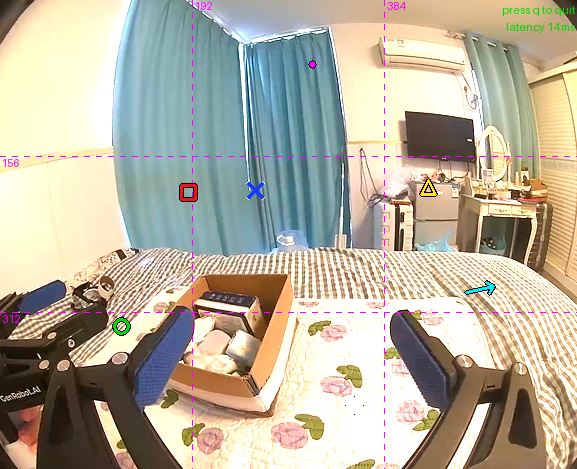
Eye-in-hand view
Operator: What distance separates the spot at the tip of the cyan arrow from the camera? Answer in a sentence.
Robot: The spot at the tip of the cyan arrow appears at a camera distance of 38.8 centimetres.
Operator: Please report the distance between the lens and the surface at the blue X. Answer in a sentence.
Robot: The range from the camera to the surface at the blue X is 231.0 centimetres.
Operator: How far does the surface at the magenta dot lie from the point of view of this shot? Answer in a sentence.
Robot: The depth at the surface at the magenta dot is 188.4 centimetres.
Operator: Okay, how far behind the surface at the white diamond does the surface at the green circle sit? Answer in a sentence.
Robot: Depth-wise, the surface at the green circle exceeds the surface at the white diamond by 20.0 centimetres.
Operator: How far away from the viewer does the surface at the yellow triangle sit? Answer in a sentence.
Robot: Along the camera's viewing axis, the surface at the yellow triangle is 156.1 centimetres out.
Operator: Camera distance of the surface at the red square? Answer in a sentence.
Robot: From the viewpoint of this photo, the surface at the red square is 137.4 centimetres away.
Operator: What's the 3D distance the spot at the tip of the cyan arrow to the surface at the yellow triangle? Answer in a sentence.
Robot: From the spot at the tip of the cyan arrow to the surface at the yellow triangle it is 140.1 centimetres.
